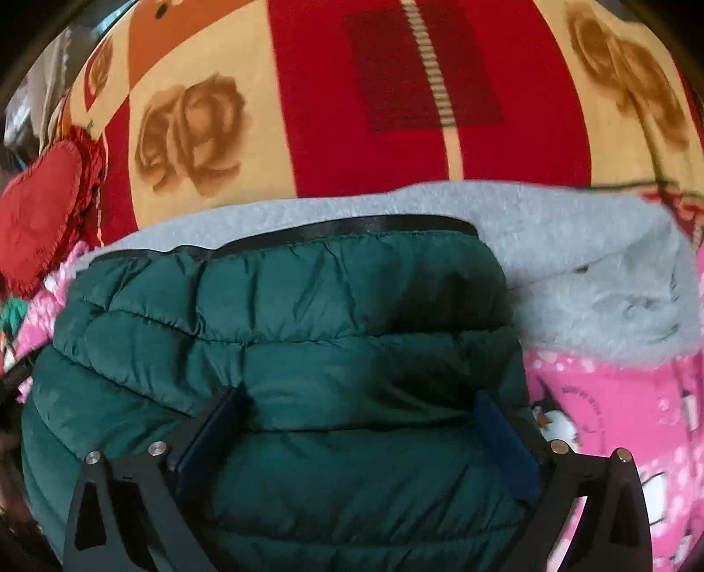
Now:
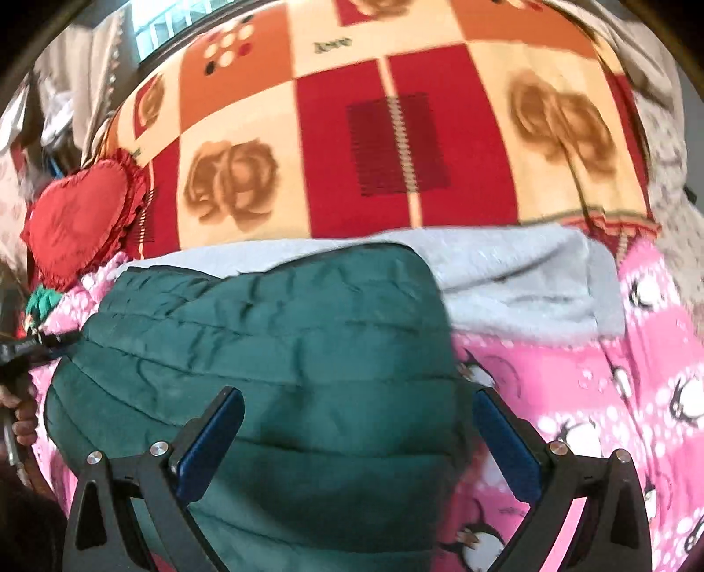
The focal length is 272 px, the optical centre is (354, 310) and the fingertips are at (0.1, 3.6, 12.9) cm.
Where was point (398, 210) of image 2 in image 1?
[429, 155]
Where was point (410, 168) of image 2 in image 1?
[444, 94]
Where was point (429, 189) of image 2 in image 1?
[472, 128]
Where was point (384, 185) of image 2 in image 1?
[405, 119]
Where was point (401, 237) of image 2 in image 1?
[438, 196]
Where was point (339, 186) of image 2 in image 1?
[337, 120]
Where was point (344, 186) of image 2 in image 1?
[345, 122]
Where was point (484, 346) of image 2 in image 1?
[560, 370]
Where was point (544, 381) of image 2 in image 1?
[624, 419]
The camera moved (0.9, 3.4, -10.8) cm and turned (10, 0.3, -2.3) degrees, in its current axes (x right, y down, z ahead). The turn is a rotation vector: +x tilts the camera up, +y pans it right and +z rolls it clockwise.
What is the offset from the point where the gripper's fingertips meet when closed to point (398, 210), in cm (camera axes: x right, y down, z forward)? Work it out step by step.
Same point in image 1: (429, 155)
Lens distortion: too large to triangulate
Depth ≈ 31.4 cm
Right of the camera ≈ 5.5 cm
Down from the camera ≈ -12.2 cm
From the fingertips = (right, down, depth) − fingertips = (5.5, -12.2, 31.4) − (0.1, 3.6, 12.9) = (5.4, -15.8, 18.5) cm
Between the fingers? no
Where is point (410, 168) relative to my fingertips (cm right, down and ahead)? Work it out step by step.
Same point in image 1: (444, 94)
Lens distortion: too large to triangulate
Depth ≈ 28.8 cm
Right of the camera ≈ 6.8 cm
Down from the camera ≈ -17.0 cm
From the fingertips = (right, down, depth) − fingertips = (6.8, -17.0, 28.8) − (0.1, 3.6, 12.9) = (6.7, -20.6, 15.9) cm
Between the fingers? no
